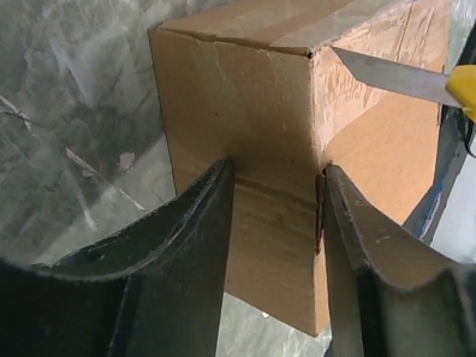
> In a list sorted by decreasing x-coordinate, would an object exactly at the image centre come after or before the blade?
After
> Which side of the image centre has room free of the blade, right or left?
Left
